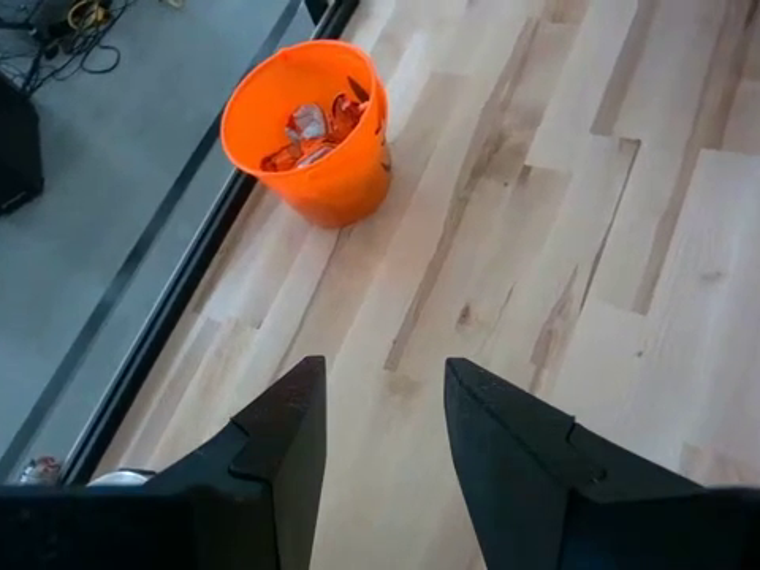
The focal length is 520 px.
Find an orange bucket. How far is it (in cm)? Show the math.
Position in the image: (333, 189)
Endpoints: (250, 72), (389, 174)
Size in the image = √((389 − 250)² + (174 − 72)²) = 172 px
Real size ≈ 16.1 cm
Depth = focal length × real size / size in the image = 520 × 16.1 / 172 = 48.7 cm
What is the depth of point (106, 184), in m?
2.058
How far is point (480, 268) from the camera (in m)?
0.444
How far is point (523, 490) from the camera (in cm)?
7.0
